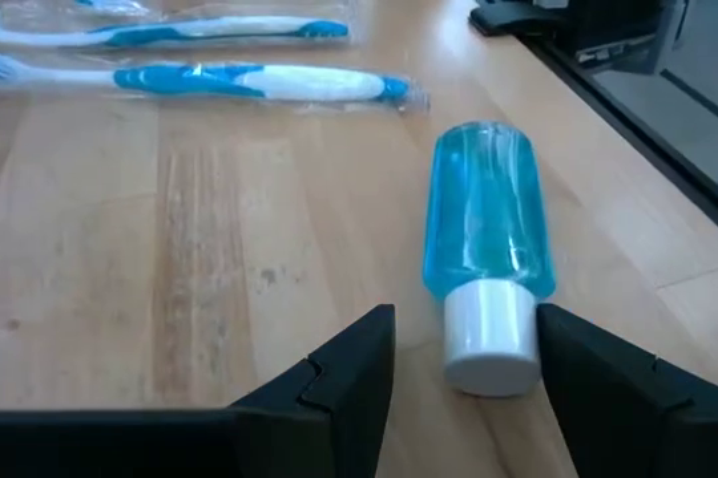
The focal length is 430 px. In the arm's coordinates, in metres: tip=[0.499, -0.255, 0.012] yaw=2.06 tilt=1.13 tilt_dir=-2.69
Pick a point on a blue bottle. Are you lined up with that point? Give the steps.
Blue bottle: pixel (487, 227)
Spot straight below the gripper: (463, 318)
Gap right in the picture ≈ 0.006 m
Gap up in the picture ≈ 0.020 m
Picture right, in the arm's axes = (cos(yaw), sin(yaw)) = (cos(2.06), sin(2.06)) = (-0.470, 0.883)
Picture up, in the arm's axes = (-sin(yaw), cos(yaw)) = (-0.883, -0.470)
Move = gap right × picture right + gap up × picture up = 0.006 × (-0.470, 0.883) + 0.020 × (-0.883, -0.470) = (-0.020, -0.004) m
Goal = tip + move = (0.499, -0.255) + (-0.020, -0.004) = (0.479, -0.259) m
Length of the move = √((-0.020)² + (-0.004)²) = 0.02040 m
Lined up (within 0.02 m)? 0.02040 ≥ 0.02, so no
